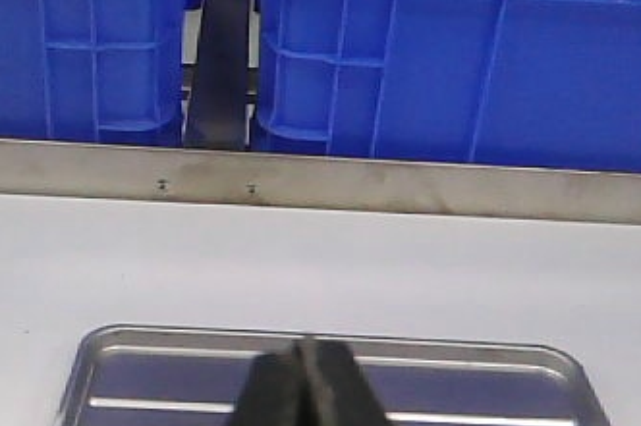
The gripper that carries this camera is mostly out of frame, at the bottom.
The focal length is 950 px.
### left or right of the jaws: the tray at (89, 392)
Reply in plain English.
For the tray at (89, 392), it's left.

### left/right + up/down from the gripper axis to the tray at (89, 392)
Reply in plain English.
It's 9.2 centimetres left and 17.3 centimetres down in the gripper's frame.

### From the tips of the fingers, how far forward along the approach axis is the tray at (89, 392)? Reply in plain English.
Around 26.0 centimetres forward.

